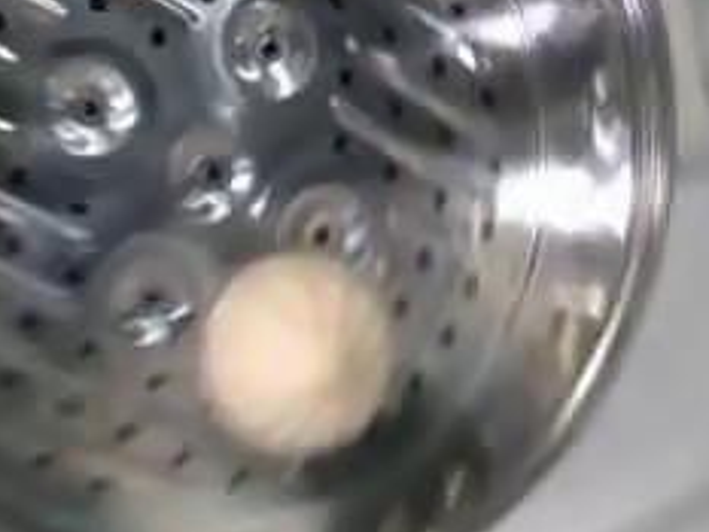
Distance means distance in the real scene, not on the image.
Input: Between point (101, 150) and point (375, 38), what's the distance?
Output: 4.8 in
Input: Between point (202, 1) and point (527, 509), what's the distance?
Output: 15.3 in
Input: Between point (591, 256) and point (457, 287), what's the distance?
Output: 2.2 in
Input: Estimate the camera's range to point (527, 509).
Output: 25.1 in
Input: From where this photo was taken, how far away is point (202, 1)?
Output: 15.8 in
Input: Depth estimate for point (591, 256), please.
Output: 16.1 in
